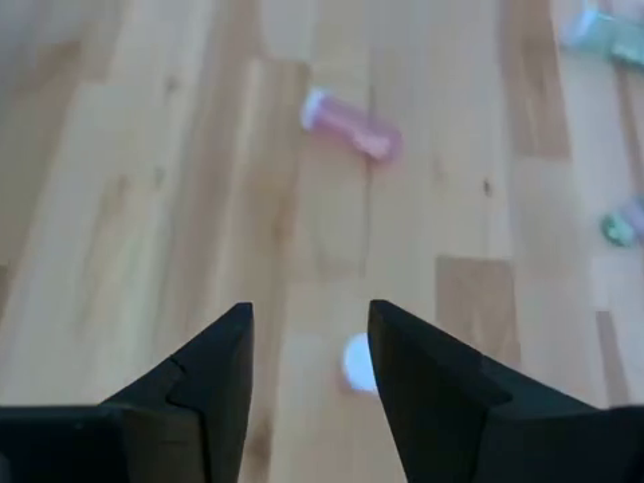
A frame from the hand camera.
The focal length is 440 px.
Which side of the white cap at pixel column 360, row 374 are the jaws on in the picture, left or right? Left.
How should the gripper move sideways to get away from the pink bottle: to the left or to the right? Left.
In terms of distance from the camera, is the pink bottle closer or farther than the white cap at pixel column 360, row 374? Farther.
